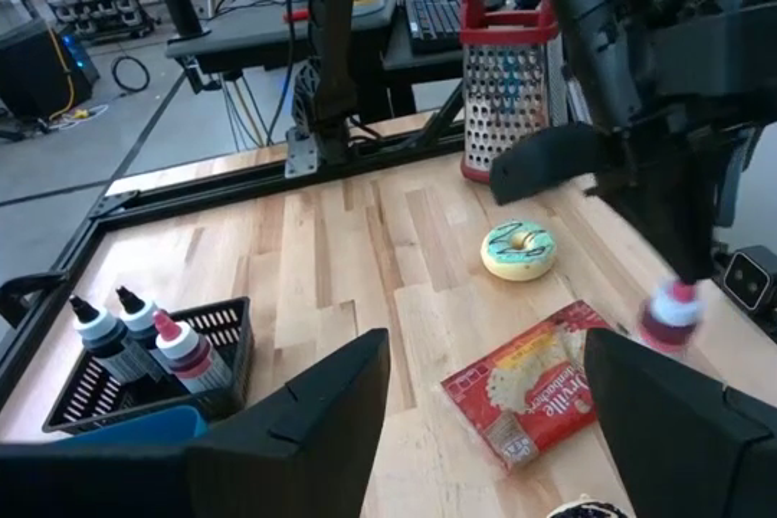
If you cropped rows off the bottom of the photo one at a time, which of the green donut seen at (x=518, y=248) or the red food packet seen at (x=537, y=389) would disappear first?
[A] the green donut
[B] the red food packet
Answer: B
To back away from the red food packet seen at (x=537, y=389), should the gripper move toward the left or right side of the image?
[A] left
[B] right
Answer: A
